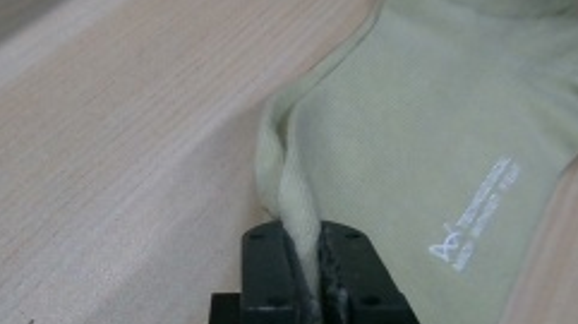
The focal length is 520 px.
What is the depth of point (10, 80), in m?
0.147
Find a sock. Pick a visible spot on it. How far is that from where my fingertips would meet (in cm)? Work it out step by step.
Where the fingertips would meet: at (303, 263), depth ~ 11.4 cm
Sock: at (423, 138), depth ~ 17.0 cm
Ahead = object depth - fingertip depth = 17.0 - 11.4 = 5.6 cm
Right of the fingertips ~ 4.4 cm
Down from the fingertips ~ -3.7 cm
Total distance = sqrt(ahead**2 + right**2 + down**2) = sqrt(5.6**2 + 4.4**2 + (-3.7)**2) = 8.0 cm
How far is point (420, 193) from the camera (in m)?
0.160
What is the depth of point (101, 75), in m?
0.154
